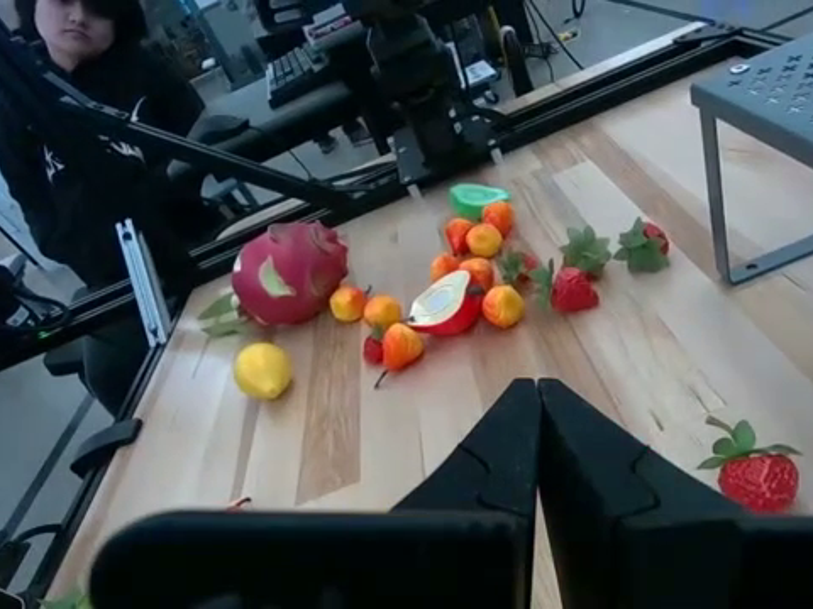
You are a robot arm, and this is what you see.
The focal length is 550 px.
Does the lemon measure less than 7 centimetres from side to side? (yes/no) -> Yes.
